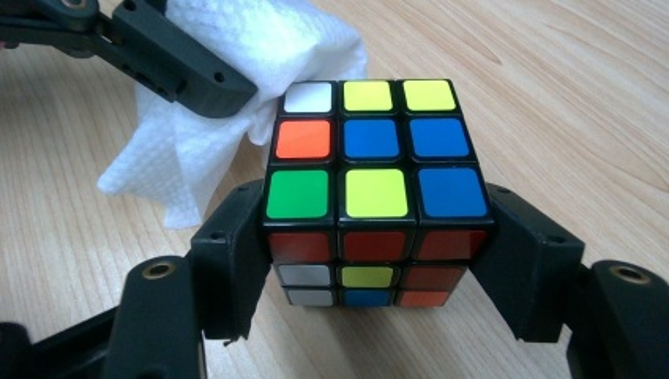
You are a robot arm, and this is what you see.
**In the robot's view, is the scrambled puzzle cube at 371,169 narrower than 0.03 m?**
no

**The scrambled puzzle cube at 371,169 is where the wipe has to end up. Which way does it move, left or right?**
right

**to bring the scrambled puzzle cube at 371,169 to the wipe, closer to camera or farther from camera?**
farther

